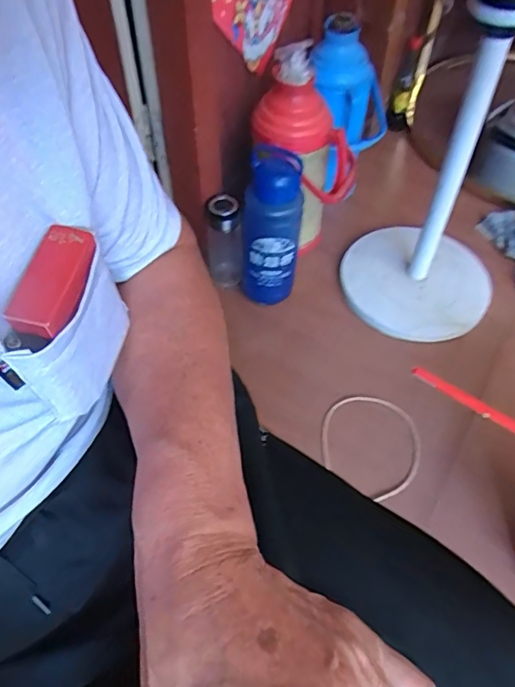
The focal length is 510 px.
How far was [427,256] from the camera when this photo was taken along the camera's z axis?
3.283 ft

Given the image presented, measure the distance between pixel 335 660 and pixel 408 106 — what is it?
140.8 centimetres

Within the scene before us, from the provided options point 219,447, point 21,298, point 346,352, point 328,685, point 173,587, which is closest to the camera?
point 328,685

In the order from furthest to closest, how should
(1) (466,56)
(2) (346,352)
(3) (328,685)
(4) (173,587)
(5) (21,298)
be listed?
1. (1) (466,56)
2. (2) (346,352)
3. (5) (21,298)
4. (4) (173,587)
5. (3) (328,685)

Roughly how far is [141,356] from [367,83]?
87.6cm

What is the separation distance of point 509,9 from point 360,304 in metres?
0.55

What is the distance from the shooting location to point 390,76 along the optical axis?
123.6 cm

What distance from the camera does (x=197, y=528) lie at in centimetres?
24.0

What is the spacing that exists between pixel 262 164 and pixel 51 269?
2.118 feet

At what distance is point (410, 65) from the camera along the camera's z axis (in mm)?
1256

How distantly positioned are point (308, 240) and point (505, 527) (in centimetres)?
66.6

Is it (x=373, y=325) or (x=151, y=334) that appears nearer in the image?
(x=151, y=334)

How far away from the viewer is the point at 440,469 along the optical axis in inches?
33.44

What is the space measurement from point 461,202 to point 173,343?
110.7cm

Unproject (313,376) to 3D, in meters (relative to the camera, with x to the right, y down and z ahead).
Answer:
(0.105, 0.062, 0.964)

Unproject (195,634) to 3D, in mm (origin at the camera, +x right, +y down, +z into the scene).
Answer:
(-25, 117, 206)

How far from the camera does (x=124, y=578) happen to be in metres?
0.36

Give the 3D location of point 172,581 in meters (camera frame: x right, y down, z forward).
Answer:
(-0.037, 0.103, 0.223)

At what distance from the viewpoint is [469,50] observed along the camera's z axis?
131.7 cm

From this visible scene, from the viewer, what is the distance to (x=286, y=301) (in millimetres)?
1068

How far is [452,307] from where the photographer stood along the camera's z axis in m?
0.98

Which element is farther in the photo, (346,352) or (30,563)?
(346,352)

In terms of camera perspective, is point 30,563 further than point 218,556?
Yes
